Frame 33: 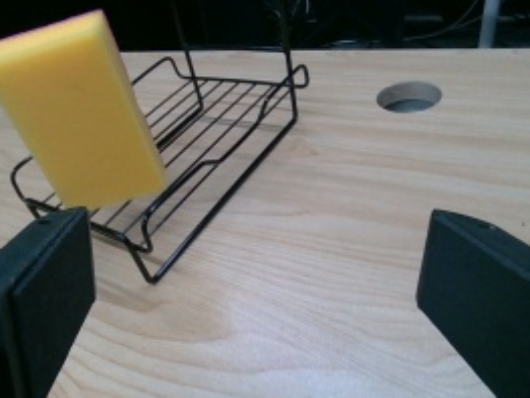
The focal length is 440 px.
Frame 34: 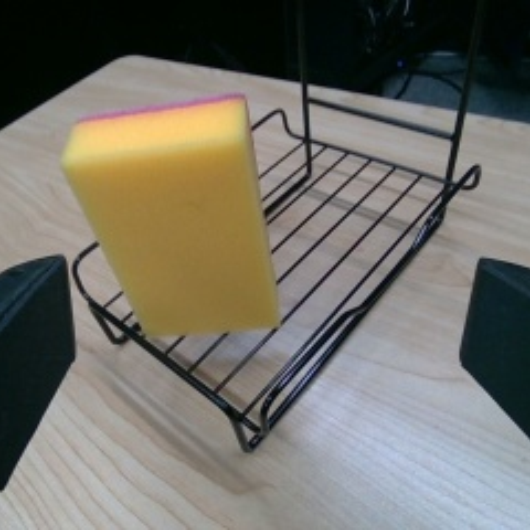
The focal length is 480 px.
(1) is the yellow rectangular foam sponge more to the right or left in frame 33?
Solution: left
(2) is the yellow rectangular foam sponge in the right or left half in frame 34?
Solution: left
